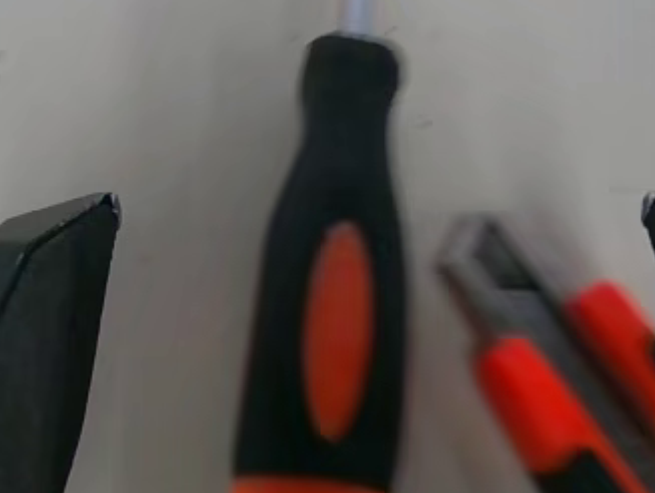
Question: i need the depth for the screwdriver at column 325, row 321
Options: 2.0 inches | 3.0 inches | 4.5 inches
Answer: 4.5 inches

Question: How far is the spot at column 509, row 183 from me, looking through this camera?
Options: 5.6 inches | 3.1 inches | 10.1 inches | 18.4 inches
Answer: 5.6 inches

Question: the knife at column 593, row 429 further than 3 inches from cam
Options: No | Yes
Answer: Yes

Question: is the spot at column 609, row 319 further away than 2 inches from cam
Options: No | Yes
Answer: Yes

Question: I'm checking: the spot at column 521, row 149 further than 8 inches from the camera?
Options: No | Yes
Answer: No

